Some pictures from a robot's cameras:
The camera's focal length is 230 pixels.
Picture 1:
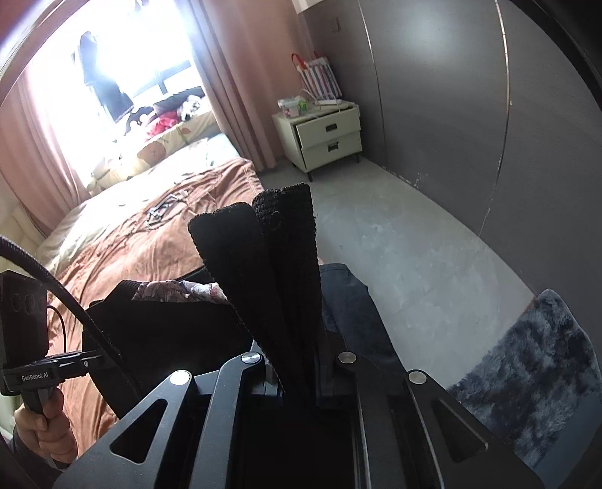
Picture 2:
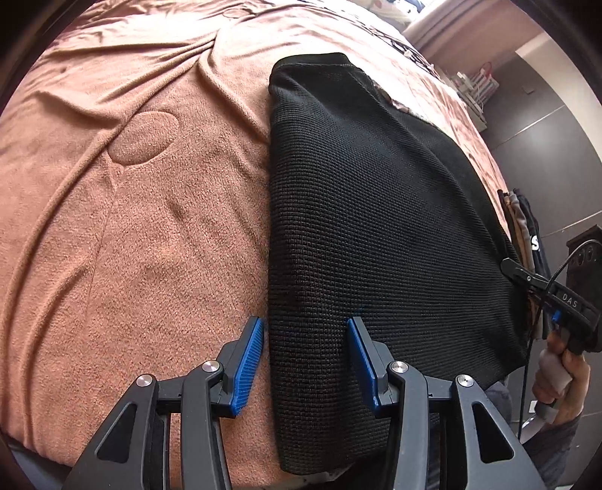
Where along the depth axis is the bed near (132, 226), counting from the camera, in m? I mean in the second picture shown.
0.10 m
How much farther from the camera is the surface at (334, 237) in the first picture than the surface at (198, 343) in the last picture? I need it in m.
1.05 m
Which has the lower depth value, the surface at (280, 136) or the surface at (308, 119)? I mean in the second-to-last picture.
The surface at (308, 119)
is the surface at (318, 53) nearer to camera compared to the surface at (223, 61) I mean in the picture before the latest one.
No
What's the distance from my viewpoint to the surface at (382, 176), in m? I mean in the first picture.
1.44 m
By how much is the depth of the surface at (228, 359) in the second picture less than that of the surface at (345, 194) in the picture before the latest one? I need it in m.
1.29 m
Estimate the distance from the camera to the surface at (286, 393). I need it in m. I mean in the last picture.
0.10 m
